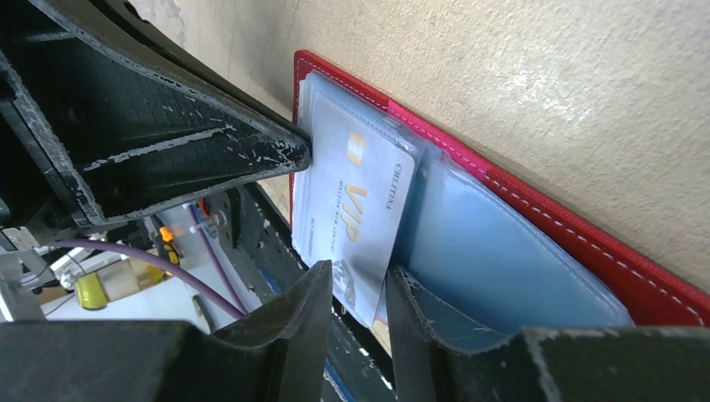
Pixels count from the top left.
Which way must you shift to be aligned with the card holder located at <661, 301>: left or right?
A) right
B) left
A)
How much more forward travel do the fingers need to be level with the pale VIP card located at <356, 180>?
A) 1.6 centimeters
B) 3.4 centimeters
A)
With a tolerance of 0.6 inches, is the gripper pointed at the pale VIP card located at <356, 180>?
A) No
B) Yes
A)
